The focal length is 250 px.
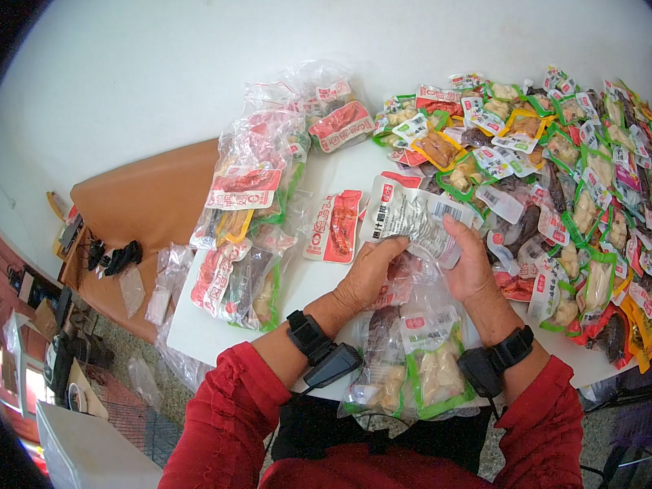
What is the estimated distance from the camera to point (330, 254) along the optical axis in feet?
1.262

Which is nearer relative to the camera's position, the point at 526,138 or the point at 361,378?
the point at 361,378

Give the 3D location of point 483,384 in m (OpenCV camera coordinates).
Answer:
(0.185, 0.172, 0.223)

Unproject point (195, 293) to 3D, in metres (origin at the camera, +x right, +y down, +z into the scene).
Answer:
(-0.216, 0.080, 0.366)

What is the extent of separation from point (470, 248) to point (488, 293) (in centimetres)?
6.1

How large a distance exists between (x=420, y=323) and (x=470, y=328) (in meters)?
0.079

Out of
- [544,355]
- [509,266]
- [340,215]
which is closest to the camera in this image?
[544,355]

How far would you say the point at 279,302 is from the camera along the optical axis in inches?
14.12

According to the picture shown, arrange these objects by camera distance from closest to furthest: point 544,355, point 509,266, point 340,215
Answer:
point 544,355 < point 509,266 < point 340,215

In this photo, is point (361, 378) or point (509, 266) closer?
point (361, 378)

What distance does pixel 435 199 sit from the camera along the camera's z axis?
28.0 cm

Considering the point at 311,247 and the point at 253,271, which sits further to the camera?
the point at 311,247

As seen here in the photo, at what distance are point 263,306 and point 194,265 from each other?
180mm

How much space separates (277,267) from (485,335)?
0.296 metres

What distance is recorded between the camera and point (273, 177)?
386mm

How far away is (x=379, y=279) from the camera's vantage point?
263 millimetres

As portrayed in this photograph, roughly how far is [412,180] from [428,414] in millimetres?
375

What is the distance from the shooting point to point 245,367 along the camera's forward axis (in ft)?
0.826

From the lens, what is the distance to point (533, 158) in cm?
30.1

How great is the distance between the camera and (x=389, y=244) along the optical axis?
26.4cm

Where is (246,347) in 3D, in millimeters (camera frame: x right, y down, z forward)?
(-98, 124, 274)

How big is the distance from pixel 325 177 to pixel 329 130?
0.347 ft

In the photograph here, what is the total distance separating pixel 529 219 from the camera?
0.958 feet
